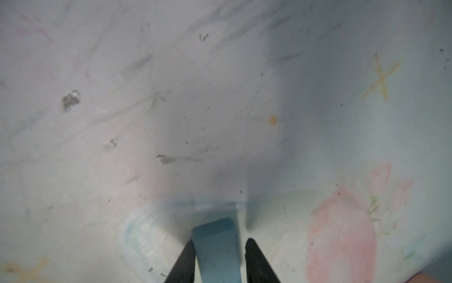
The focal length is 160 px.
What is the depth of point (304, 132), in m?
0.093
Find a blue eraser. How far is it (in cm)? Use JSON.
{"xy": [214, 237], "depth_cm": 8.4}
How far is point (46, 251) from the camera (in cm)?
7.5
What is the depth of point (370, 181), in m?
0.119
